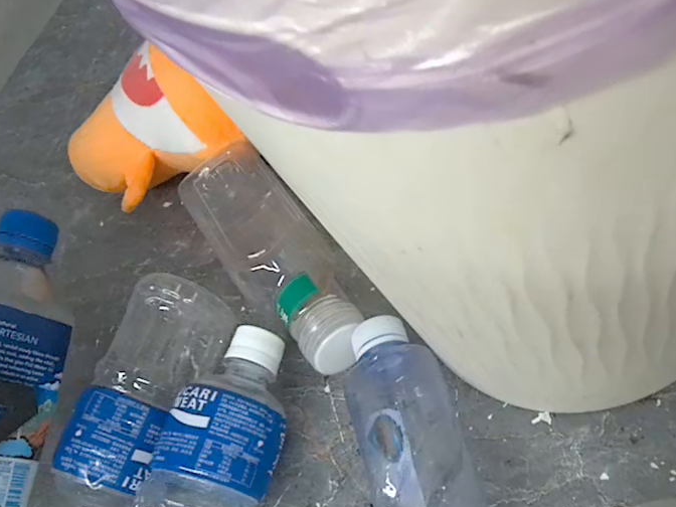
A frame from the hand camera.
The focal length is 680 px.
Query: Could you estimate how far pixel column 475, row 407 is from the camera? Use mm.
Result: 382 millimetres
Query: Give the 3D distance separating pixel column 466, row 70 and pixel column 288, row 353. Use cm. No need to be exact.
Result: 33 centimetres
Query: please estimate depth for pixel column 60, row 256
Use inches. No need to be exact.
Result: 23 inches
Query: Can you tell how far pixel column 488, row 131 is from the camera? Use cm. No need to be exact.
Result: 16 centimetres
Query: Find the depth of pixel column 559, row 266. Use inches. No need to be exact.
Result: 8 inches
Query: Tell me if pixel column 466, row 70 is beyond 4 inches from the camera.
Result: yes
